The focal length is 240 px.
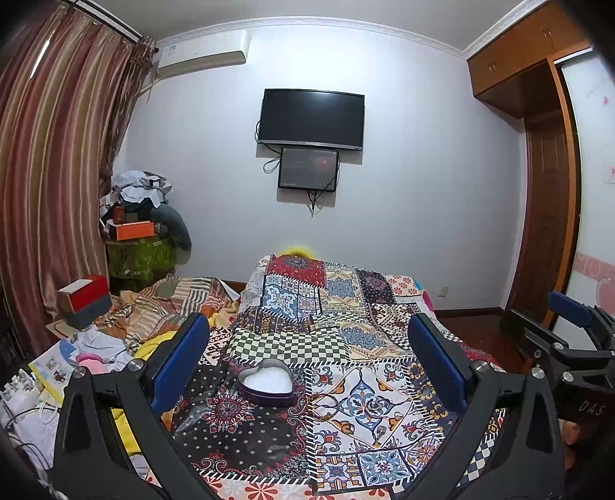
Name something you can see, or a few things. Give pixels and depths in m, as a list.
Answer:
- heart-shaped tin (266, 382): 0.362 m
- patchwork quilt (346, 308): 0.815 m

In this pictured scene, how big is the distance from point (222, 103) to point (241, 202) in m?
0.824

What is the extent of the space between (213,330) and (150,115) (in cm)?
206.1

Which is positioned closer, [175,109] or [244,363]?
[244,363]

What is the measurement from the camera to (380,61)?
4.575ft

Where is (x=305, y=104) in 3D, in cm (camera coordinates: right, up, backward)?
(-1.9, 101.3, -144.6)

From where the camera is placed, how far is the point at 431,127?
1.502m

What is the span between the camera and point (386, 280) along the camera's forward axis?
1.010 meters

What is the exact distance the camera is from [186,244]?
1674 millimetres

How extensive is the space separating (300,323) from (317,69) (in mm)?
1764

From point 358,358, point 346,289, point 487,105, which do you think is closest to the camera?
point 358,358

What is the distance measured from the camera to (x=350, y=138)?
1.489 meters

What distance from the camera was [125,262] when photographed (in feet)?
4.229

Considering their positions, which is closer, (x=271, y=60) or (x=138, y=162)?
(x=271, y=60)

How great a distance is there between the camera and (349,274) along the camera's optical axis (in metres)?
1.002

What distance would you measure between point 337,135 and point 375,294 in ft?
3.667

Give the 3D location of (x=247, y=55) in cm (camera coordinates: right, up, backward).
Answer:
(-49.4, 156.8, -139.9)

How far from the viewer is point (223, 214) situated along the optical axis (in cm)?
168.5
